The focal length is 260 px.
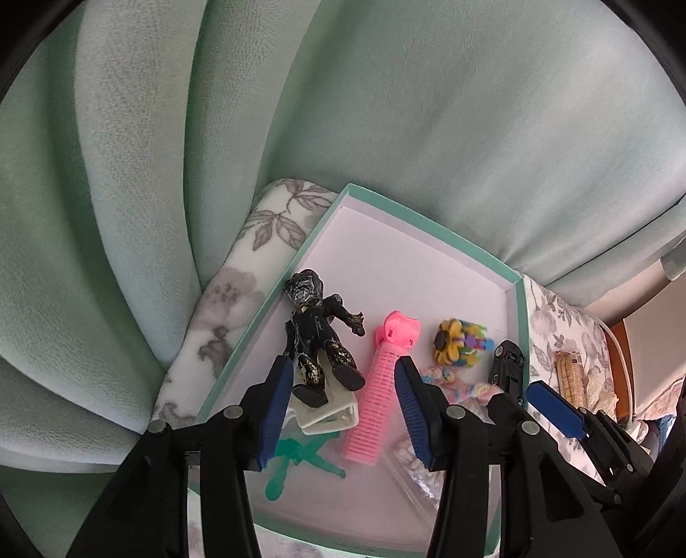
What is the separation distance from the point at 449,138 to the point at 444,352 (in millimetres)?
185

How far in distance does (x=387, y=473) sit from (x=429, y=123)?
0.279m

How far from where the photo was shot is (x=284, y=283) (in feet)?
0.625

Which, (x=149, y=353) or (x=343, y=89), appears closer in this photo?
(x=149, y=353)

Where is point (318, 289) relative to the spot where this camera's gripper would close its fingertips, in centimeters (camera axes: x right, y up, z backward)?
(-1.6, 3.8, -4.8)

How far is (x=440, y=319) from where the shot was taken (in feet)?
0.757

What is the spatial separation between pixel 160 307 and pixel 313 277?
0.343ft

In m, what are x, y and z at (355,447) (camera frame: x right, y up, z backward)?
(0.008, -0.091, -0.138)

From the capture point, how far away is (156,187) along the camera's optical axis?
7.7 centimetres

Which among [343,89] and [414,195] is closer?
[343,89]

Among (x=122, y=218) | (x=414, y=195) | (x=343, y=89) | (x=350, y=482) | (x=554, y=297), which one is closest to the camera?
(x=122, y=218)

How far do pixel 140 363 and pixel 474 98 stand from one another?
12.61 inches

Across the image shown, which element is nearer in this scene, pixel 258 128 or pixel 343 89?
pixel 258 128

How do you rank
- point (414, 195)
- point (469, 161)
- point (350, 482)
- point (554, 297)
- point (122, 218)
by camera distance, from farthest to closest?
point (554, 297) → point (414, 195) → point (469, 161) → point (350, 482) → point (122, 218)

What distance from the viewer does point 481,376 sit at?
0.685 feet

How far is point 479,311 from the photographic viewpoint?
25.0 centimetres

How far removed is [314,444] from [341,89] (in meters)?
0.272

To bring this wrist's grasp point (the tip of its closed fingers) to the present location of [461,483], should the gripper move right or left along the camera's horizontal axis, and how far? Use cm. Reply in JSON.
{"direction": "right", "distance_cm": 2.9}

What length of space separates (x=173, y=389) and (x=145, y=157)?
147 mm

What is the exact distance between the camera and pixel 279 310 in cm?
19.8

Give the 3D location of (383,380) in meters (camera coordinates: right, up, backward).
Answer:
(0.027, -0.055, -0.163)

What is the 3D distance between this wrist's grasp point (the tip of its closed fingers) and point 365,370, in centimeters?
6.4

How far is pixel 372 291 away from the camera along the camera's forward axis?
0.228m

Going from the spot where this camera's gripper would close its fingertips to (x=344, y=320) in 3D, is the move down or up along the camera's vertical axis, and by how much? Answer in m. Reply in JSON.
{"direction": "up", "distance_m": 0.019}

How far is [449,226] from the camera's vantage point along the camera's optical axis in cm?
27.8

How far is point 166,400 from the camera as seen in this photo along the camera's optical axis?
5.49 inches

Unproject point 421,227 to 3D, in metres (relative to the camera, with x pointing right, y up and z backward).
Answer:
(0.086, 0.072, -0.269)
